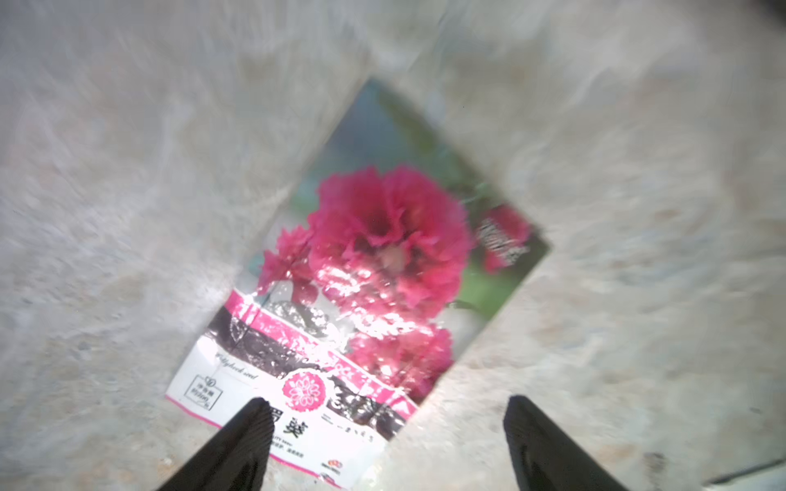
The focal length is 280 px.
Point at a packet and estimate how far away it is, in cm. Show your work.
Pixel: (399, 251)
Edges: (265, 235), (453, 362)
Size in the image = sqrt((453 - 265)**2 + (362 - 235)**2) = 227 px
Real size ~ 11.3 cm
Distance = focal length * real size / size in the image = 280 * 11.3 / 227 = 13.9 cm
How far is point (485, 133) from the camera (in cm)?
12.4
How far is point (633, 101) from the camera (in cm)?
12.7
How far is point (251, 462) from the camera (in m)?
0.080
